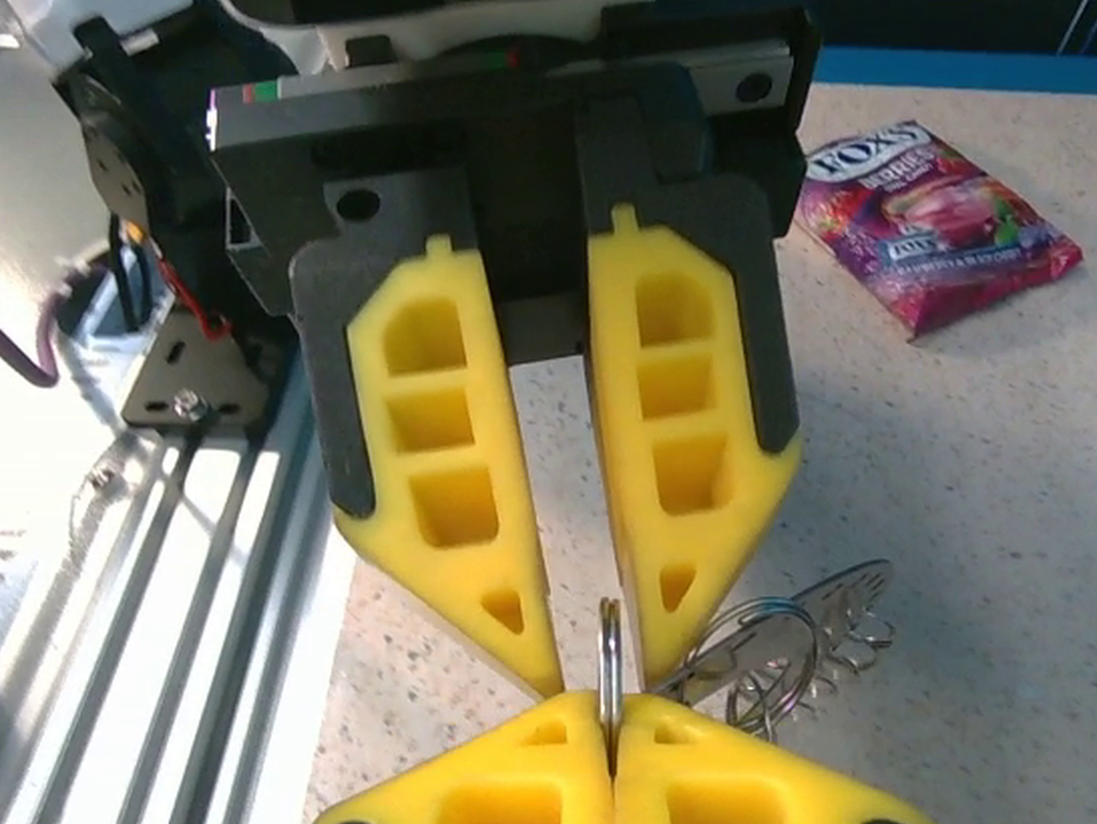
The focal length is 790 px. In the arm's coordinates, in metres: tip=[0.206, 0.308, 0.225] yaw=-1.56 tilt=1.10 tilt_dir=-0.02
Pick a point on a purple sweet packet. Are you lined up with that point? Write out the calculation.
Purple sweet packet: at (933, 234)
Spot straight below the gripper: below the image
Error right in the image ≈ 0.191 m
Error up in the image ≈ 0.328 m
Image right, in the arm's axes = (cos(yaw), sin(yaw)) = (cos(-1.56), sin(-1.56)) = (0.011, -1.000)
Image up, in the arm's axes = (-sin(yaw), cos(yaw)) = (1.000, 0.011)
Move = error right × image right + error up × image up = 0.191 × (0.011, -1.000) + 0.328 × (1.000, 0.011) = (0.330, -0.187) m
Target = tip + move = (0.206, 0.308) + (0.330, -0.187) = (0.536, 0.121) m
Length of the move = √(0.330² + (-0.187)²) = 0.379 m
Lined up (within 0.02 m)? 0.379 ≥ 0.02, so no
